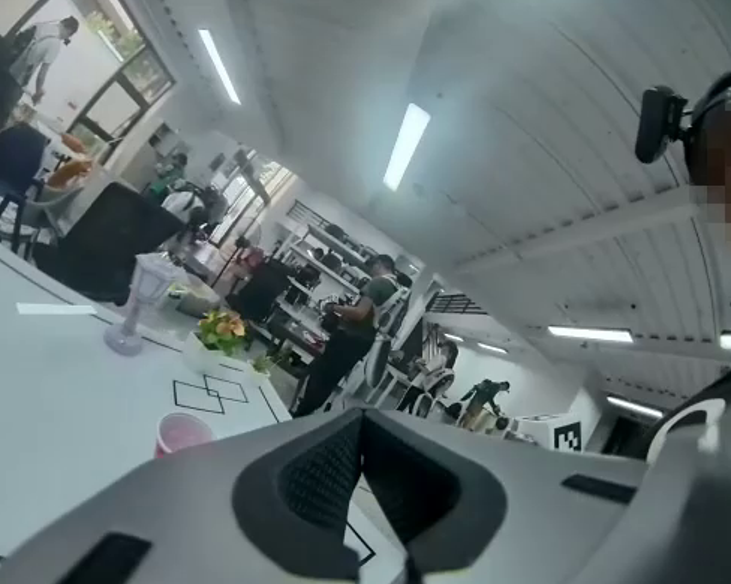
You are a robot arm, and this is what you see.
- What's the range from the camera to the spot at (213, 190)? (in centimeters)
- 414.8 centimeters
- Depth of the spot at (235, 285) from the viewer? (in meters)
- 2.497 meters
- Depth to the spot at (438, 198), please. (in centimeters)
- 261.1 centimeters
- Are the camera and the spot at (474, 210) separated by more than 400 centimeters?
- no
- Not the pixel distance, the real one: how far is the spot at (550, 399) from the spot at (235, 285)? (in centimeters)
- 563.8 centimeters
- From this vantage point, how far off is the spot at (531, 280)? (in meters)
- 2.689 meters
